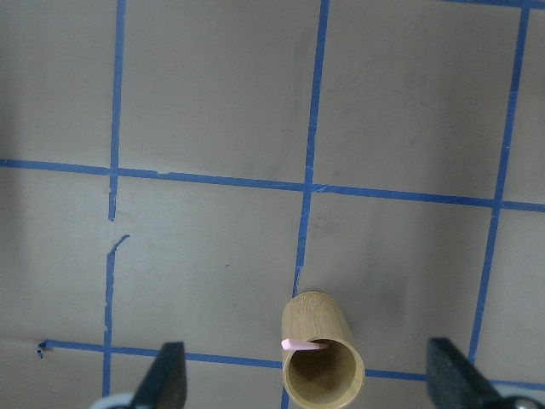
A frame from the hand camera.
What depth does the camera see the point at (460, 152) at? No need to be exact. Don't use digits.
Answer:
four hundred eighty-one millimetres
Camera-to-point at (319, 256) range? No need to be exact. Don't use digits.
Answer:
five hundred three millimetres
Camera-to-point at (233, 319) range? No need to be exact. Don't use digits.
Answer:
five hundred seventeen millimetres
